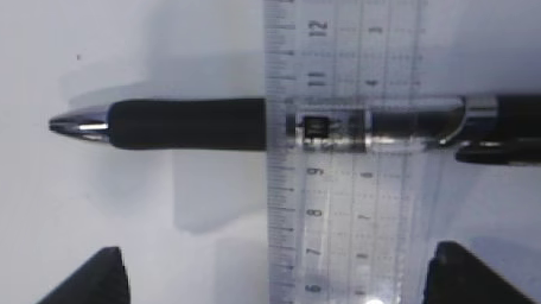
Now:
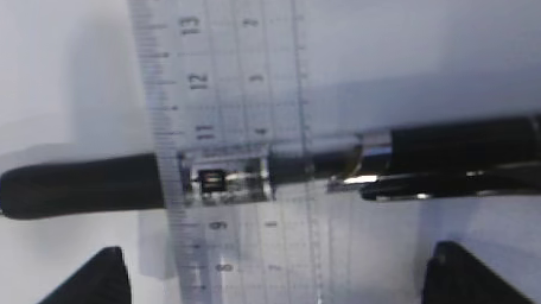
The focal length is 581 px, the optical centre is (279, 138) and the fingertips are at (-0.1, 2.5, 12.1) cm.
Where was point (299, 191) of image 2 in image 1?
[399, 146]
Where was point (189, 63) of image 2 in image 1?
[312, 10]
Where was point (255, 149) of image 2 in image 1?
[362, 100]
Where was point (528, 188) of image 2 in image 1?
out of view
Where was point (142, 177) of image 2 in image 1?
[249, 119]
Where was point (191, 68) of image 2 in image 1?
[313, 15]
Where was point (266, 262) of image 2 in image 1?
[356, 211]
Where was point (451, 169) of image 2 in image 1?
out of view
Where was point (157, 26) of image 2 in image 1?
out of view
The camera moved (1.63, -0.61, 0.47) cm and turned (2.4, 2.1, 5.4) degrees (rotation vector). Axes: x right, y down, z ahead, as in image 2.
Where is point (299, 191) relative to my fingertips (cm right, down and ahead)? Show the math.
Match in image 1: (399, 146)
Lens distortion: small
Without the rotation = (399, 146) rotated by (-2.4, -2.1, -5.4) degrees = (378, 160)
Parallax in x = 378 - 299 = 79 px
Pixels from centre = 378 - 279 = 99 px
Depth = (focal length * move right - pixels from centre * move ahead) / parallax = (581 * 1.63 - 99 * 0.47) / 79 = (947.03 - 46.53) / 79 = 900.5 / 79 = 11.4 cm
Right of the camera = (x - centre x) * depth / focal length = (299 - 279) * 11.4 / 581 = 0.4 cm
Down from the camera = (y - centre y) * depth / focal length = (191 - 138) * 11.4 / 581 = 1.0 cm
Offset = (right, down, depth) - fingertips = (0.4, 1.0, 11.4) - (-0.1, 2.5, 12.1) = (0.5, -1.5, -0.7) cm
If I closed now, would that point be between the fingertips? maybe
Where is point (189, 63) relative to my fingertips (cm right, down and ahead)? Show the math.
Match in image 1: (312, 10)
Lens distortion: small
Without the rotation = (312, 10) rotated by (-2.4, -2.1, -5.4) degrees = (280, 34)
Parallax in x = 280 - 189 = 91 px
Pixels from centre = 280 - 279 = 1 px
Depth = (focal length * move right - pixels from centre * move ahead) / parallax = (581 * 1.63 - 1 * 0.47) / 91 = (947.03 - 0.47) / 91 = 946.56 / 91 = 10.4 cm
Right of the camera = (x - centre x) * depth / focal length = (189 - 279) * 10.4 / 581 = -1.6 cm
Down from the camera = (y - centre y) * depth / focal length = (63 - 138) * 10.4 / 581 = -1.3 cm
Offset = (right, down, depth) - fingertips = (-1.6, -1.3, 10.4) - (-0.1, 2.5, 12.1) = (-1.5, -3.8, -1.7) cm
If I closed now, would that point be between the fingertips? no
